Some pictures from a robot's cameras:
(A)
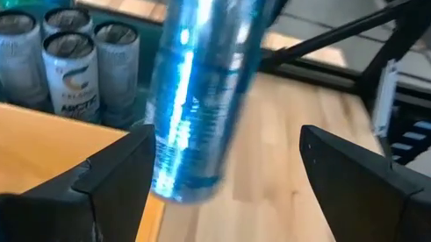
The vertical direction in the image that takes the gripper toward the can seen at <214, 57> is up.
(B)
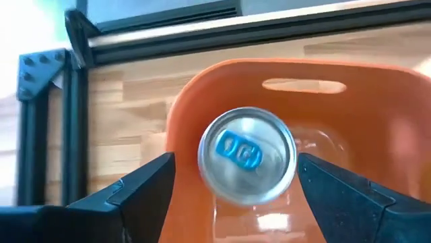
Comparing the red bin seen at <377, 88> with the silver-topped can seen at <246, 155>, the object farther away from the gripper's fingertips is the red bin.
